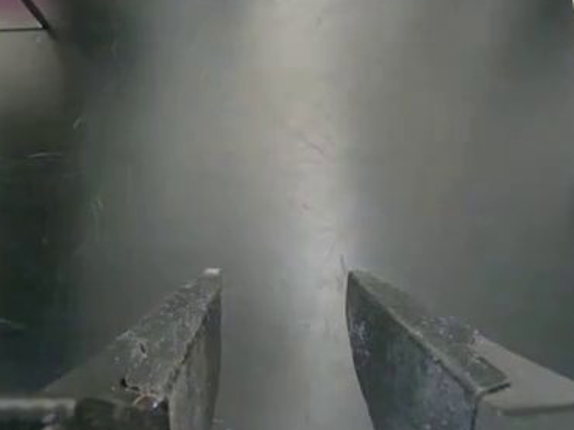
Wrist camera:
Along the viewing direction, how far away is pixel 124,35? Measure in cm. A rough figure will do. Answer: Looks like 47 cm.
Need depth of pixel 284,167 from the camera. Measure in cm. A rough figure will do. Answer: It's roughly 46 cm from the lens.
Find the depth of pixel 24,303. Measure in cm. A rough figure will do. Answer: The camera is 43 cm from pixel 24,303.
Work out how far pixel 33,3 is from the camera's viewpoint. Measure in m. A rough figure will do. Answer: Estimated at 0.43 m.
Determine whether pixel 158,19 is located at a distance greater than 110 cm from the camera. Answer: no
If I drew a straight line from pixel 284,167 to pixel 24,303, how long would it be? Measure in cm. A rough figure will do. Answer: 26 cm
